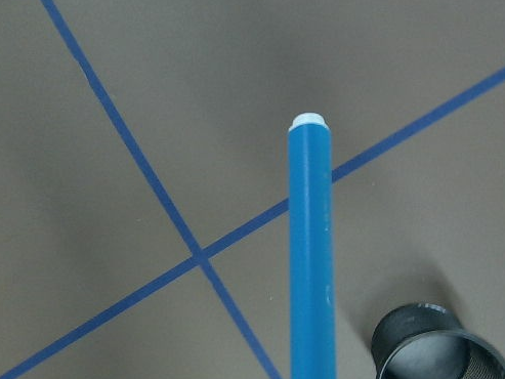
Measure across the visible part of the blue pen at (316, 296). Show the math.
Physical size ≈ 1.4 cm
Endpoints: (290, 297), (332, 296)
Size in pixels = sqrt((332 - 290)^2 + (297 - 296)^2) = 42 px
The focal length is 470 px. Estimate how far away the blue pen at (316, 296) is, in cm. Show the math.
Distance from the camera = focal length * physical size / size in pixels = 470 * 1.4 / 42 = 15.7 cm
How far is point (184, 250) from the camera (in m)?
0.443
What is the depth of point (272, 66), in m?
0.418
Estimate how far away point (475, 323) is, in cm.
41.0
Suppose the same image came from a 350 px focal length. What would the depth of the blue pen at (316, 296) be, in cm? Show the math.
Distance from the camera = focal length * physical size / size in pixels = 350 * 1.4 / 42 = 11.7 cm
